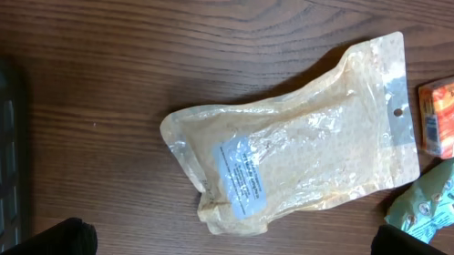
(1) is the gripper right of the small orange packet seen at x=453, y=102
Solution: no
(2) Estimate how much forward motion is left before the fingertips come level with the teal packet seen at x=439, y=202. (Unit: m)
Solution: It's 0.165 m.
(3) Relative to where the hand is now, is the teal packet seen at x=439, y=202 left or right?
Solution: I'm going with right.
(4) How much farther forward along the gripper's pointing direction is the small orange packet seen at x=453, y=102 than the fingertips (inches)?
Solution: Something like 7.7 in.
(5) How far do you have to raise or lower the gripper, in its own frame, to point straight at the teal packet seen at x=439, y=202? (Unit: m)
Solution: For the arm to point straight at the teal packet seen at x=439, y=202, its up/down shift in the tool frame is 0.123 m down.
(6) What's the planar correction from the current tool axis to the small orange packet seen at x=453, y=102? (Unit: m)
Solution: The gripper should go 0.214 m to the right and 0.026 m down.
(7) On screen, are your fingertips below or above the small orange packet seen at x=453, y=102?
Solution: The fingertips appear below the small orange packet seen at x=453, y=102 in the photo.
